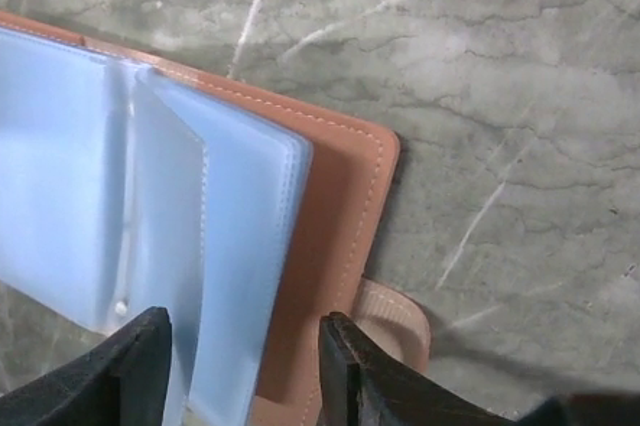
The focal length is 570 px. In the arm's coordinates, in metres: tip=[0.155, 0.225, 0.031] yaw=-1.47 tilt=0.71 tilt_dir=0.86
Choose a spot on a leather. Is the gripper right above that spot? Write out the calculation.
Leather: pixel (357, 152)
Going straight down, the gripper lands at: (258, 314)
Error right in the picture ≈ 0.017 m
Error up in the picture ≈ 0.041 m
Picture right, in the arm's axes = (cos(yaw), sin(yaw)) = (cos(-1.47), sin(-1.47)) = (0.101, -0.995)
Picture up, in the arm's axes = (-sin(yaw), cos(yaw)) = (0.995, 0.101)
Move = error right × picture right + error up × picture up = 0.017 × (0.101, -0.995) + 0.041 × (0.995, 0.101) = (0.043, -0.013) m
New position = tip + move = (0.155, 0.225) + (0.043, -0.013) = (0.198, 0.212) m
Distance to move = √(0.043² + (-0.013)²) = 0.045 m
Lined up (within 0.02 m)? 0.045 ≥ 0.02, so no
